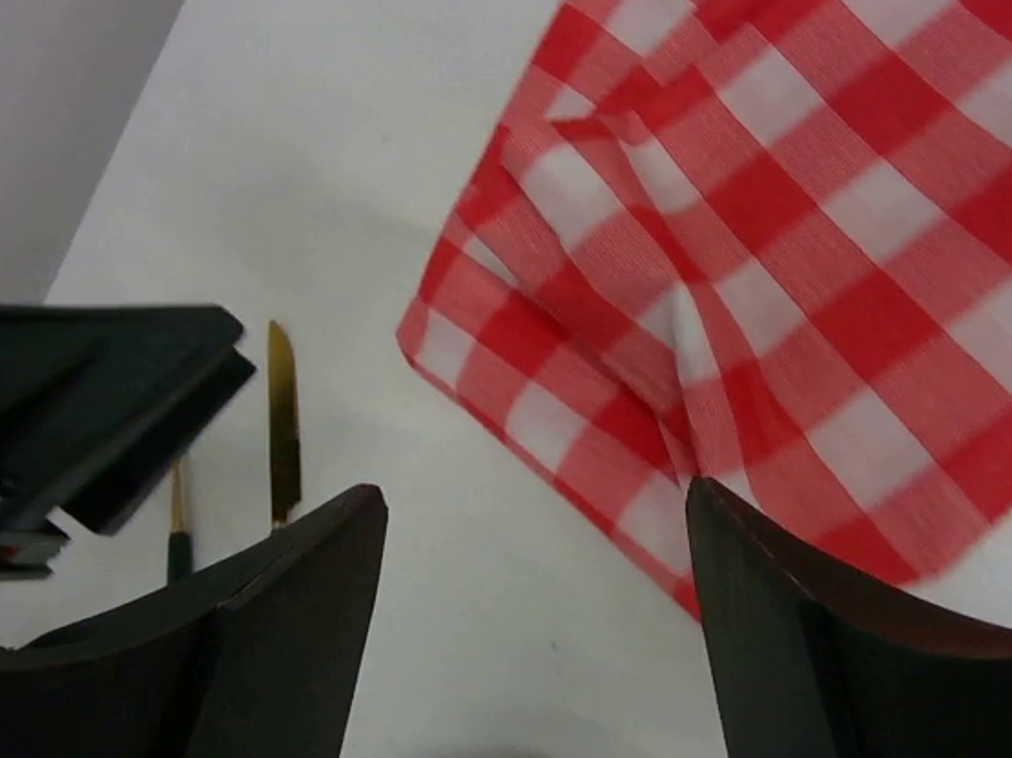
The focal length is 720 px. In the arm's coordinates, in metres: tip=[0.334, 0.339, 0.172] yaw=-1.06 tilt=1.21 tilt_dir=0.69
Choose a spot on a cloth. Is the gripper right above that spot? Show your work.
Cloth: pixel (848, 235)
Where the gripper would land: (706, 551)
Error right in the picture ≈ 0.065 m
Error up in the picture ≈ 0.109 m
Picture right, in the arm's axes = (cos(yaw), sin(yaw)) = (cos(-1.06), sin(-1.06)) = (0.489, -0.872)
Picture up, in the arm's axes = (-sin(yaw), cos(yaw)) = (0.872, 0.489)
Move = error right · picture right + error up · picture up = 0.065 · (0.489, -0.872) + 0.109 · (0.872, 0.489) = (0.127, -0.003) m
Goal = tip + move = (0.334, 0.339) + (0.127, -0.003) = (0.461, 0.336) m
Distance to move = √(0.127² + (-0.003)²) = 0.127 m
Lined up (within 0.02 m)? 0.127 ≥ 0.02, so no
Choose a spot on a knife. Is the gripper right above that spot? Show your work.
Knife: pixel (279, 419)
Where the gripper would land: (706, 551)
Error right in the picture ≈ -0.222 m
Error up in the picture ≈ 0.080 m
Picture right, in the arm's axes = (cos(yaw), sin(yaw)) = (cos(-1.06), sin(-1.06)) = (0.489, -0.872)
Picture up, in the arm's axes = (-sin(yaw), cos(yaw)) = (0.872, 0.489)
Move = error right · picture right + error up · picture up = -0.222 · (0.489, -0.872) + 0.080 · (0.872, 0.489) = (-0.039, 0.233) m
Goal = tip + move = (0.334, 0.339) + (-0.039, 0.233) = (0.295, 0.572) m
Distance to move = √((-0.039)² + 0.233²) = 0.236 m
Lined up (within 0.02 m)? 0.236 ≥ 0.02, so no
